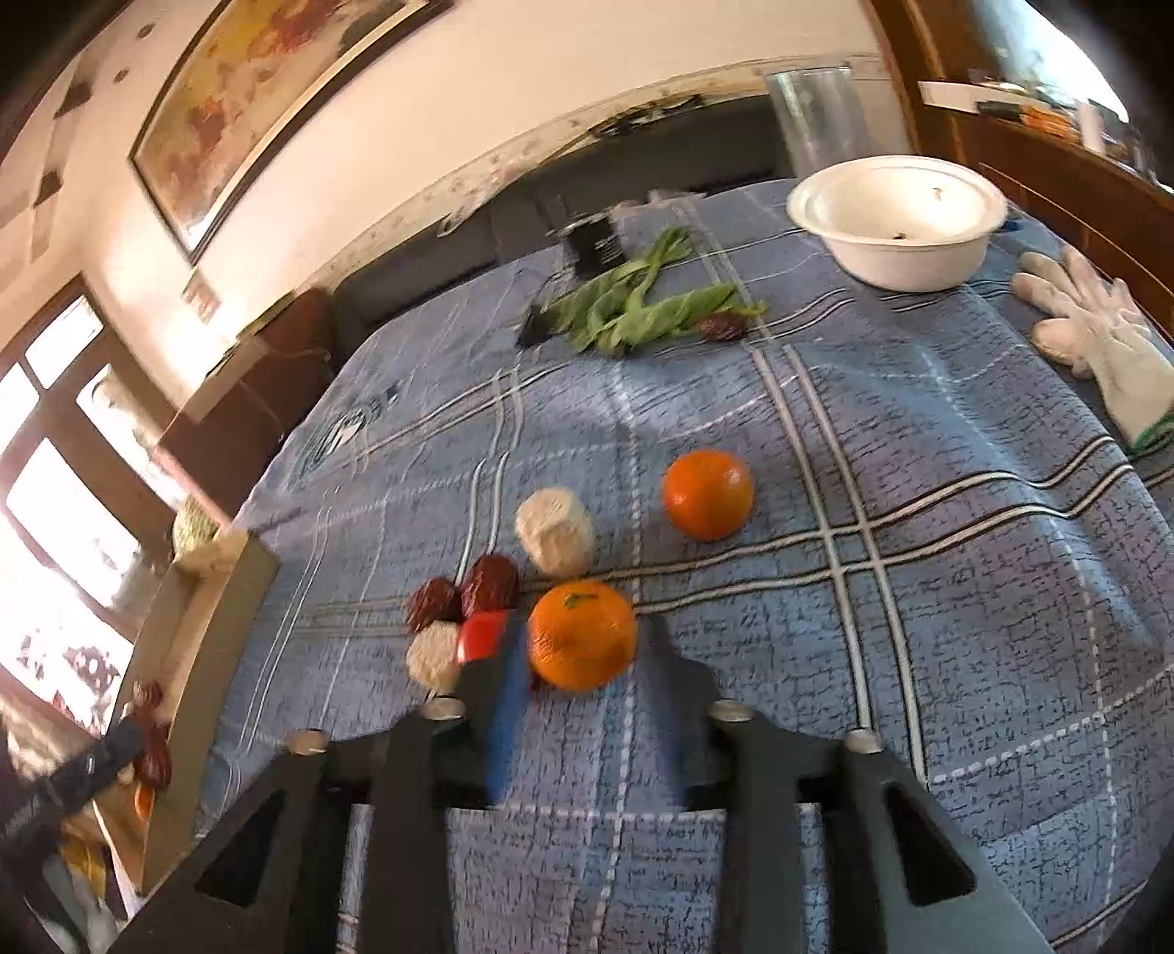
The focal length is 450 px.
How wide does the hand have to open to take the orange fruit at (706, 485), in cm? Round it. 3
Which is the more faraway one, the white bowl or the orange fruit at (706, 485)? white bowl
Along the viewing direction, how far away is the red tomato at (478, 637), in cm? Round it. 15
